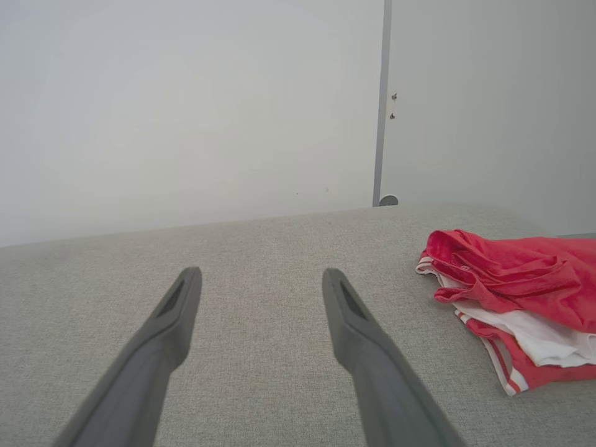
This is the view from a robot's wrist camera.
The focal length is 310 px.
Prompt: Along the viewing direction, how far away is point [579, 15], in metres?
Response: Estimated at 0.629m.

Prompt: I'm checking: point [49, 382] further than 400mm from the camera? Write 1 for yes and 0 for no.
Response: 0

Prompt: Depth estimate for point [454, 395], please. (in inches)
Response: 9.1in or so.

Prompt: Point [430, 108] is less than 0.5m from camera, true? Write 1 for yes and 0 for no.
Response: 0

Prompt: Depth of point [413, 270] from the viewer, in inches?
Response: 13.7in.

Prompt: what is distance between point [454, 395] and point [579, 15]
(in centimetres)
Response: Roughly 79.6cm in a straight line.

